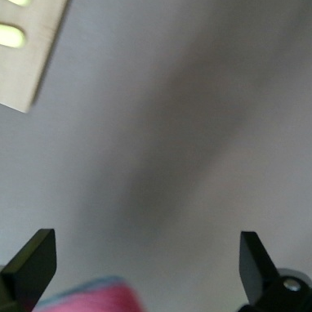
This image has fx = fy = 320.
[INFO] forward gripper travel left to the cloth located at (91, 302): 2.2 centimeters
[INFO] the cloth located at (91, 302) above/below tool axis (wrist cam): Down by 5.4 centimeters
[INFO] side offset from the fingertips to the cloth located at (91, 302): Left by 3.7 centimeters
